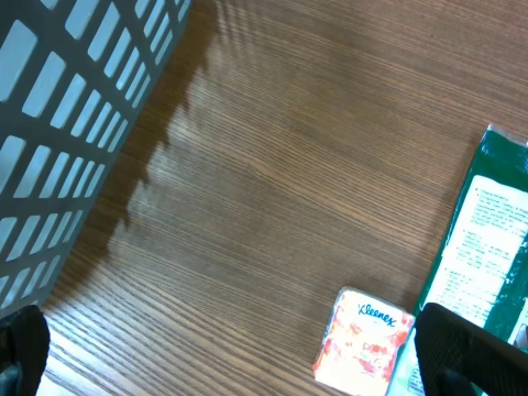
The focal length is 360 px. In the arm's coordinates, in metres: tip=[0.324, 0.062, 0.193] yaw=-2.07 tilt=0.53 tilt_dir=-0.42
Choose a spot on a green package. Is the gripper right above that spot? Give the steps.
Green package: at (513, 245)
Where the gripper would land: (244, 258)
Error right in the picture ≈ 0.211 m
Error up in the picture ≈ 0.012 m
Picture right, in the arm's axes = (cos(yaw), sin(yaw)) = (cos(-2.07), sin(-2.07)) = (-0.479, -0.878)
Picture up, in the arm's axes = (-sin(yaw), cos(yaw)) = (0.878, -0.479)
Move = error right * picture right + error up * picture up = 0.211 * (-0.479, -0.878) + 0.012 * (0.878, -0.479) = (-0.091, -0.191) m
Target = tip + move = (0.324, 0.062) + (-0.091, -0.191) = (0.233, -0.129) m
Distance to move = sqrt((-0.091)^2 + (-0.191)^2) = 0.212 m
Lined up (within 0.02 m)? 0.212 >= 0.02, so no
